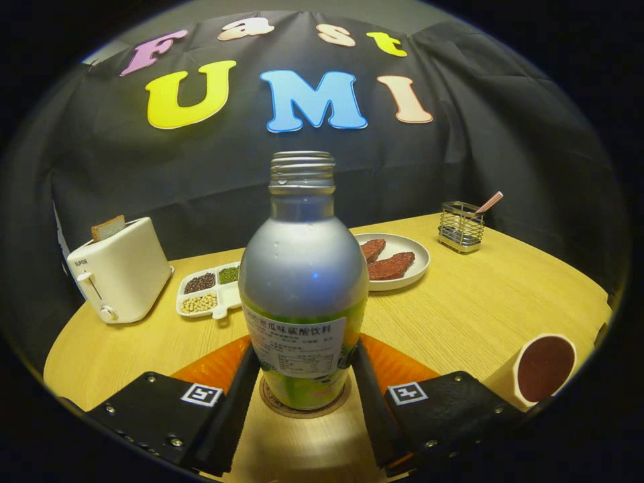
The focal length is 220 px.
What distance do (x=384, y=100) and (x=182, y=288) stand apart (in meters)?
0.89

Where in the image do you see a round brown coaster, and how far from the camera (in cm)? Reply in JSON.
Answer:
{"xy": [306, 414], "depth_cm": 12.5}

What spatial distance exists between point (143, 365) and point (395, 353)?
1.006ft

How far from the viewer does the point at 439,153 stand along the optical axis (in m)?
0.74

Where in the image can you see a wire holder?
(461, 227)

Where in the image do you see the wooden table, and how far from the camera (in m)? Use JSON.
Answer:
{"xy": [475, 308], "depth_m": 0.240}

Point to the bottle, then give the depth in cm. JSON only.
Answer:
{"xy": [304, 282], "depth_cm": 8.0}

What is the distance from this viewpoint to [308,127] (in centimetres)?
57.3

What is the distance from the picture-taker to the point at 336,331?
0.295ft

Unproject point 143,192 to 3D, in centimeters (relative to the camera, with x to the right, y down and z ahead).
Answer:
(-50.2, -16.8, 46.0)

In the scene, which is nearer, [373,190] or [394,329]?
[394,329]

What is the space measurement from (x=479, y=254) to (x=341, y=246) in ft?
1.44

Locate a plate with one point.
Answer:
(418,265)

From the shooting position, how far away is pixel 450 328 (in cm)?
21.9

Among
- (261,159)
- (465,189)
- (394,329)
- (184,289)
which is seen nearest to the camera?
(394,329)

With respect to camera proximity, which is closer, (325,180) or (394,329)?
(325,180)

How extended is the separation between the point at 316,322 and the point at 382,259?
304 mm

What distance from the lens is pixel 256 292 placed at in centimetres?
8.4

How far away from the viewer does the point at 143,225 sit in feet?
1.04

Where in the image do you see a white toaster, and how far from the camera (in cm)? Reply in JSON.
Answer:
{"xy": [121, 270], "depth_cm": 22.4}

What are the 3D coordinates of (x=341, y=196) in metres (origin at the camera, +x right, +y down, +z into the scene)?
(0.060, -0.159, 0.669)

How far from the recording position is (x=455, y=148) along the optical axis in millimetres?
737

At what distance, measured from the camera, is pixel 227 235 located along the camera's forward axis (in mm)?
582
